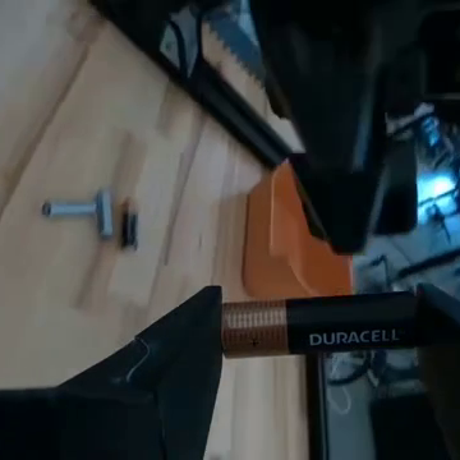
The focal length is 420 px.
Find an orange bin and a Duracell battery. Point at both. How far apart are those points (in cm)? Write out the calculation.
Orange bin: pixel (300, 251), depth ~ 62.6 cm
Duracell battery: pixel (320, 325), depth ~ 9.3 cm
Difference in the image plane ~ 3.0 cm
Depth difference = 62.6 - 9.3 = 53.3 cm
Total distance = sqrt(difference in the image plane**2 + depth difference**2) = sqrt(3.0**2 + 53.3**2) = 53.4 cm
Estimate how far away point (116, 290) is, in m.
0.346
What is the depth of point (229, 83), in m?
0.609
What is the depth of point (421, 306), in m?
0.095
